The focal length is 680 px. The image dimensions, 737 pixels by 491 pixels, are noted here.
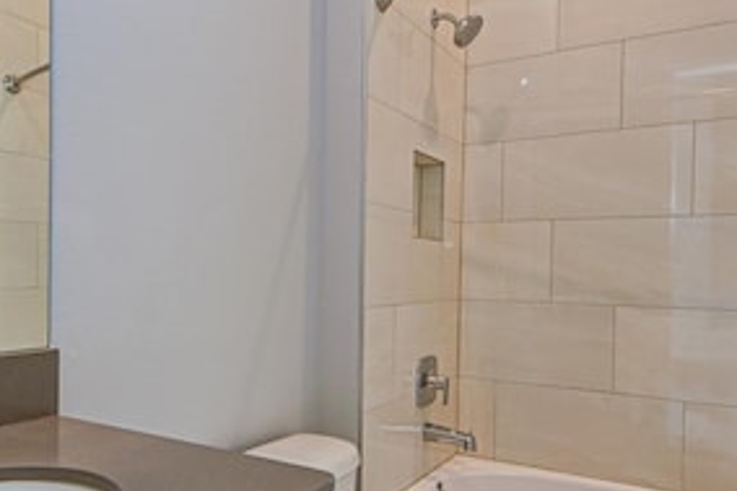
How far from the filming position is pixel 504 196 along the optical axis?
2389 millimetres

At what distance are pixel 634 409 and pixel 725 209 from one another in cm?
64

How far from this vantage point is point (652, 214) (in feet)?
7.20

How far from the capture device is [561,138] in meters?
2.32

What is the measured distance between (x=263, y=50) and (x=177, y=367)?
78 cm

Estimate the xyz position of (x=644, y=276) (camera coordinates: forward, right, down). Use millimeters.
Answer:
(2200, 822, 101)

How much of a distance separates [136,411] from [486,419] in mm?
1460

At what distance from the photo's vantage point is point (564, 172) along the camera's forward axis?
7.58ft

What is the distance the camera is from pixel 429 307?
2.18 m

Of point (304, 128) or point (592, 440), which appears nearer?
point (304, 128)

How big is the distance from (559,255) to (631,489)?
74 cm

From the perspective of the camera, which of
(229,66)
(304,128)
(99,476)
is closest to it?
(99,476)

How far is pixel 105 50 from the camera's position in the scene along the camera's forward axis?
3.80ft

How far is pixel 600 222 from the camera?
2.25m

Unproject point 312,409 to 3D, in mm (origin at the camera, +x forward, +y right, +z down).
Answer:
(1788, -157, 436)

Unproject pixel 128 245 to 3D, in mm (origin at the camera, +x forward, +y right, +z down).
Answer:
(1193, -439, 1)

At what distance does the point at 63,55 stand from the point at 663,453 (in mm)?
1971

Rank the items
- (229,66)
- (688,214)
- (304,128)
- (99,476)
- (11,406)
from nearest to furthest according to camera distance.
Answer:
1. (99,476)
2. (11,406)
3. (229,66)
4. (304,128)
5. (688,214)

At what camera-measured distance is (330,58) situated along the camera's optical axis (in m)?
1.84

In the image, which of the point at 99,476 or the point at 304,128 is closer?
the point at 99,476

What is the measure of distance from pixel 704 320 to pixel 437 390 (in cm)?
80

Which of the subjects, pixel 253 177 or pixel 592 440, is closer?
pixel 253 177

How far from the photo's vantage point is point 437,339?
7.37ft
